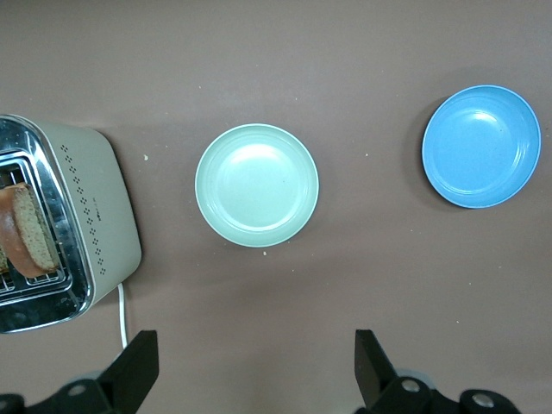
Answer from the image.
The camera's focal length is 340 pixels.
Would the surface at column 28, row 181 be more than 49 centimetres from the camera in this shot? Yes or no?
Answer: No.
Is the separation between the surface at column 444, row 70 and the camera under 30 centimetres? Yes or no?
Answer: No.
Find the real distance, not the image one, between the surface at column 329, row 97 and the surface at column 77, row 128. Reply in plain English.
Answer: Roughly 38.0 centimetres in a straight line.
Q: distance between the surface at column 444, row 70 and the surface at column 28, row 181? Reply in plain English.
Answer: I'd say 60.7 centimetres.
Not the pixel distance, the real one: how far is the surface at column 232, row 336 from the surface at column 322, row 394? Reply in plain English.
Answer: ~20.4 centimetres
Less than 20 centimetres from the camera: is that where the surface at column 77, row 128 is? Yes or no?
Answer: No.
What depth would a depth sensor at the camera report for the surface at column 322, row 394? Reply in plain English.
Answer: Around 62.3 centimetres.
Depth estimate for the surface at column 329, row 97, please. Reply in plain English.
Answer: Approximately 54.2 centimetres.
